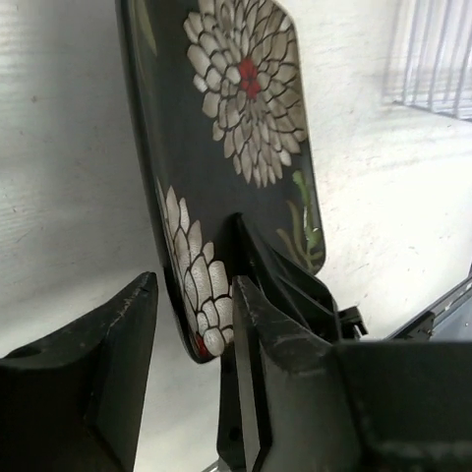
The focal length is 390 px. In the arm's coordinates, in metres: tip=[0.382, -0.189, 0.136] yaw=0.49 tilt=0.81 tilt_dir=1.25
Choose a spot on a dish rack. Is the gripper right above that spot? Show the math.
Dish rack: pixel (458, 64)
Going straight down, the gripper lands at: (168, 266)
Gap right in the image ~ 0.370 m
Gap up in the image ~ 0.096 m
Image right, in the arm's axes = (cos(yaw), sin(yaw)) = (cos(0.49), sin(0.49)) = (0.882, 0.471)
Image up, in the arm's axes = (-sin(yaw), cos(yaw)) = (-0.471, 0.882)
Move = gap right * image right + gap up * image up = 0.370 * (0.882, 0.471) + 0.096 * (-0.471, 0.882) = (0.281, 0.259) m
Target = tip + move = (0.382, -0.189) + (0.281, 0.259) = (0.663, 0.070) m
Length of the move = sqrt(0.281**2 + 0.259**2) = 0.382 m
Lined up (within 0.02 m)? 0.382 >= 0.02, so no
